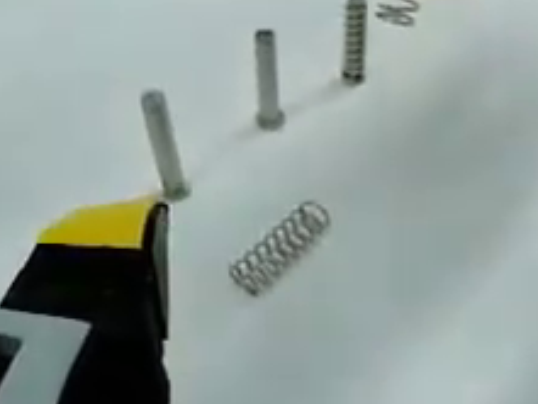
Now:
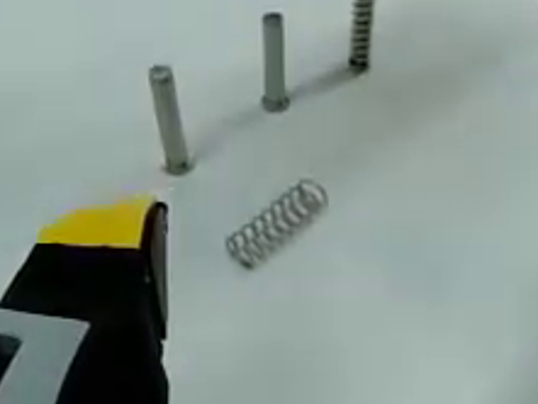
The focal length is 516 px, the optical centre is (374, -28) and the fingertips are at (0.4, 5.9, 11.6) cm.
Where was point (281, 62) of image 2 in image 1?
[274, 79]
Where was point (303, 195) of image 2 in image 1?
[304, 217]
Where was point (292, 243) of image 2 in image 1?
[295, 266]
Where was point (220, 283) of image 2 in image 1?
[225, 309]
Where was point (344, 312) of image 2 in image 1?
[352, 334]
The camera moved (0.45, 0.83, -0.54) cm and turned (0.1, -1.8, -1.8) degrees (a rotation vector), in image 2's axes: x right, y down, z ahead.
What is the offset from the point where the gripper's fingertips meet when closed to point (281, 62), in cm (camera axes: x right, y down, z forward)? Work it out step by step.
Same point in image 1: (274, 79)
Lens distortion: too large to triangulate
Estimated depth ≈ 28.5 cm
Right of the camera ≈ -5.3 cm
Down from the camera ≈ 5.1 cm
From the fingertips = (right, down, depth) − fingertips = (-5.3, 5.1, 28.5) − (0.4, 5.9, 11.6) = (-5.7, -0.8, 16.9) cm
Is that point where the fingertips would close? no
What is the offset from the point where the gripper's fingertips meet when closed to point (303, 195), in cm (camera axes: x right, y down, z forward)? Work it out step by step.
Same point in image 1: (304, 217)
Lens distortion: too large to triangulate
Estimated depth ≈ 22.3 cm
Right of the camera ≈ -3.3 cm
Down from the camera ≈ 10.4 cm
From the fingertips = (right, down, depth) − fingertips = (-3.3, 10.4, 22.3) − (0.4, 5.9, 11.6) = (-3.7, 4.5, 10.7) cm
Is that point where the fingertips would close? no
